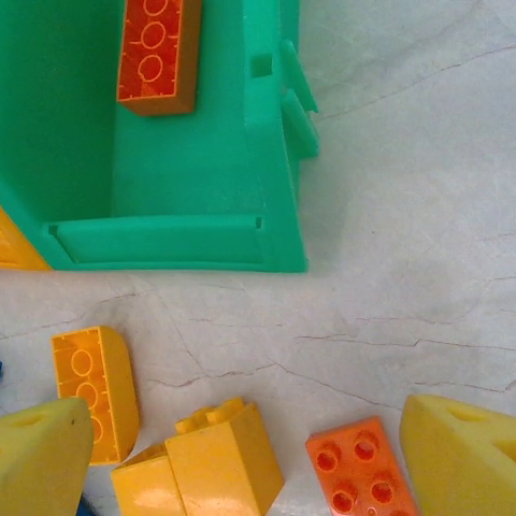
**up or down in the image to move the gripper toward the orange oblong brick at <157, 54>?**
Up

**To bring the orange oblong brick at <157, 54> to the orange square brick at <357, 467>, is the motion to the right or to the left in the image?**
Right

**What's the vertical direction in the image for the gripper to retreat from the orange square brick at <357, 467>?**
Up

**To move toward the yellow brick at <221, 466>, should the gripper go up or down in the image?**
Down

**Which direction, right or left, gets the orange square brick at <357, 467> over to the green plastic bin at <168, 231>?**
Left

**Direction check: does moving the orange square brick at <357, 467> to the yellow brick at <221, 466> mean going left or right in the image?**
Left

